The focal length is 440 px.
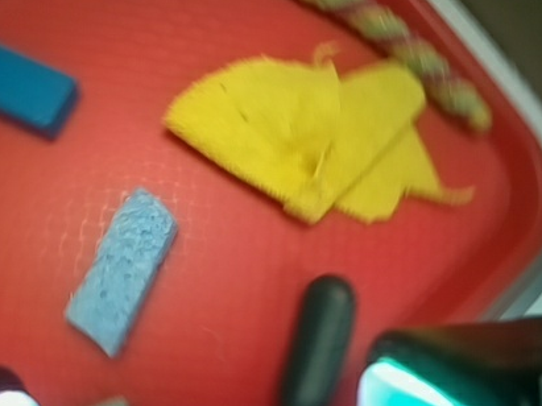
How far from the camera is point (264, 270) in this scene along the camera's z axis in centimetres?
21.2

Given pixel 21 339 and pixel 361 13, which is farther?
pixel 361 13

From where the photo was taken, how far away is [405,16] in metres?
0.271

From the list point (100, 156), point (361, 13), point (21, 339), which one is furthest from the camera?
point (361, 13)

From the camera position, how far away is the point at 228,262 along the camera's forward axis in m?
0.208

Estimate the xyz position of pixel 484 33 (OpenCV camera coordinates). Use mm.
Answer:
(142, -112, 307)

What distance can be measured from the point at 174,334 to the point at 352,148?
0.127 m

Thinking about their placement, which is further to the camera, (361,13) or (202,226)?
(361,13)

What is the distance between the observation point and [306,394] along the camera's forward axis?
0.188 m

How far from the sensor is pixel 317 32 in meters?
0.254

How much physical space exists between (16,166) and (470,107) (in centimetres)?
24.2

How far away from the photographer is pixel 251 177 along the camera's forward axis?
8.28 inches

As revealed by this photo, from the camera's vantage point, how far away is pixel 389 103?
0.244 m

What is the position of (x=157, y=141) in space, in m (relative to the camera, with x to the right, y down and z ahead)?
(-0.055, -0.031, 0.213)

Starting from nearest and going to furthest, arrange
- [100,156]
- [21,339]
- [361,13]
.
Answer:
[21,339], [100,156], [361,13]

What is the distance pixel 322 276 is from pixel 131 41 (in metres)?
0.153

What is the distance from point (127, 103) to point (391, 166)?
0.463ft

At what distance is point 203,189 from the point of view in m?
0.213

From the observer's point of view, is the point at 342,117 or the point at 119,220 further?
the point at 342,117

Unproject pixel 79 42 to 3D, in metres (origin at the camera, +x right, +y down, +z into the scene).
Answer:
(-0.097, -0.083, 0.215)

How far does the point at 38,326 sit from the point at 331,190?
0.497 ft

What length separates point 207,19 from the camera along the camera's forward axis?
9.36 inches

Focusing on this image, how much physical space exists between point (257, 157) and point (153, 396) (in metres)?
0.121
